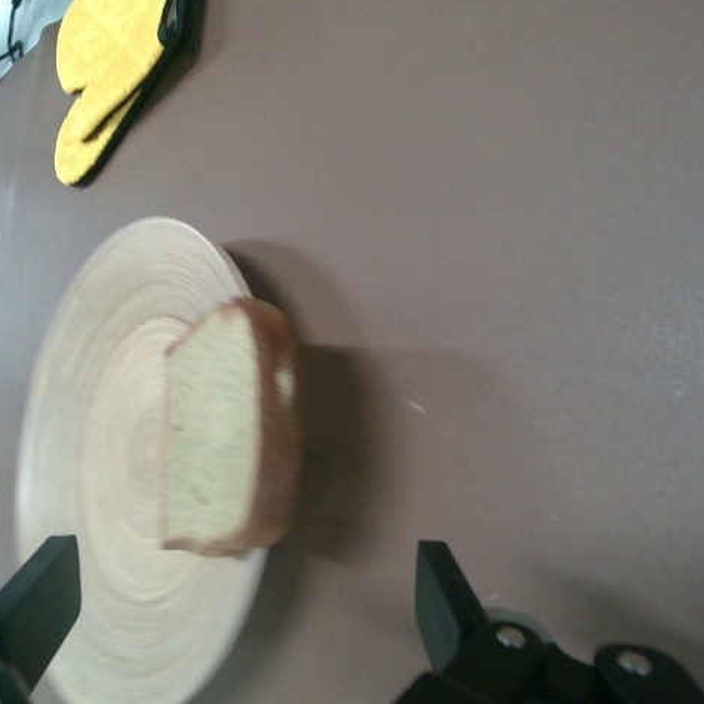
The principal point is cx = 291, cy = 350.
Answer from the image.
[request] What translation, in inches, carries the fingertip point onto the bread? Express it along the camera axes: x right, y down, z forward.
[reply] -0.5, -0.6, 2.6
